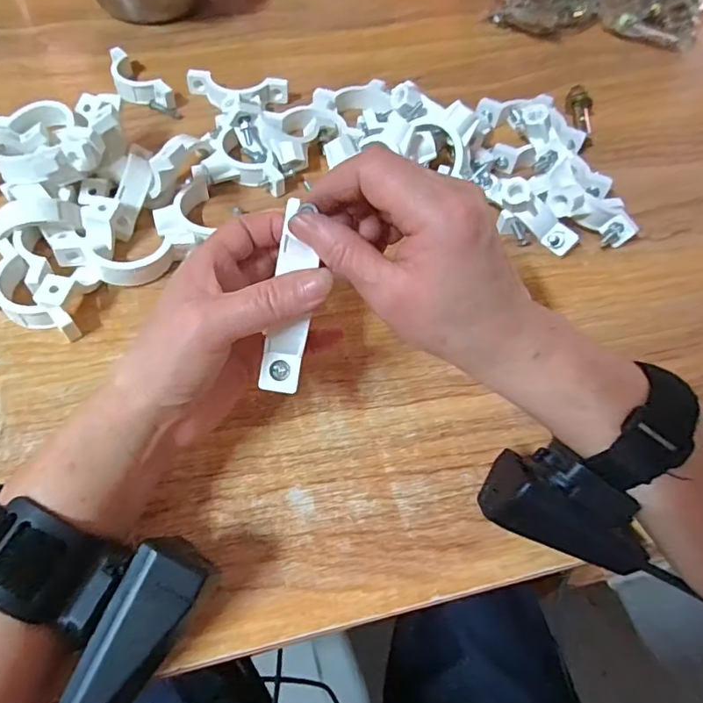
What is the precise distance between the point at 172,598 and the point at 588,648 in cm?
103.0

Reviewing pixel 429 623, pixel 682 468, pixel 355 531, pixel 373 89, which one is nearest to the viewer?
pixel 682 468

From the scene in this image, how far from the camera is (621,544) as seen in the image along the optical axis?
24.7 cm

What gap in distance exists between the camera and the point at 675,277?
0.375 meters

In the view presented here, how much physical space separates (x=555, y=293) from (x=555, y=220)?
52 millimetres

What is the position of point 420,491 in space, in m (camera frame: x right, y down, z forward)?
(0.035, 0.073, 0.280)

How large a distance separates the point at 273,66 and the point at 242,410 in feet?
1.205

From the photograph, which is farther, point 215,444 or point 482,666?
point 482,666

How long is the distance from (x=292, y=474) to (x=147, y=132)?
314mm

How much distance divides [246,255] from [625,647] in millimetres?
1055

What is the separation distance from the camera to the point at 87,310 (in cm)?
31.9

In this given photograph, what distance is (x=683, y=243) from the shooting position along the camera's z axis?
1.297ft

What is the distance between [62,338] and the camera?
304 mm

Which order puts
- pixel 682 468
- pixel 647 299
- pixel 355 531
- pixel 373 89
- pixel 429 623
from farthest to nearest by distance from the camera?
1. pixel 429 623
2. pixel 373 89
3. pixel 647 299
4. pixel 355 531
5. pixel 682 468

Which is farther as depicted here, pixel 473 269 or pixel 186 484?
pixel 186 484

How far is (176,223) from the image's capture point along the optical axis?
13.78 inches

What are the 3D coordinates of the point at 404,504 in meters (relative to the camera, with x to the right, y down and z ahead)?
(0.026, 0.079, 0.275)

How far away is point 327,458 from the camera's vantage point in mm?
284

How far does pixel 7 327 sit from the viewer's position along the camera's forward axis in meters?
0.307

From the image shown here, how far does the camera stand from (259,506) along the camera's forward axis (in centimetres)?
26.6

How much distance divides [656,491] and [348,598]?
0.469ft

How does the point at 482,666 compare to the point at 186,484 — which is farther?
the point at 482,666

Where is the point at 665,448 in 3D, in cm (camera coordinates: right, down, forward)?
(12.9, 4.0, 23.3)
